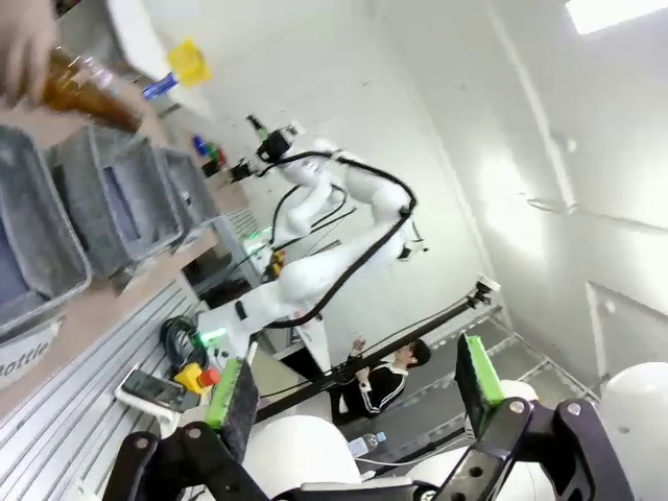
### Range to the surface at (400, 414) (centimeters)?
341.3 cm.

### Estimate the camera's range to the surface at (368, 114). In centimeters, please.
333.9 cm.

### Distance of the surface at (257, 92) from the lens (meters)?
3.210 m.

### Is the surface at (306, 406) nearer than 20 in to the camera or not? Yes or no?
No.

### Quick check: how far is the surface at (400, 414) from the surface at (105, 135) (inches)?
139.3 in.

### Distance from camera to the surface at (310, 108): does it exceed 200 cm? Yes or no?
Yes.

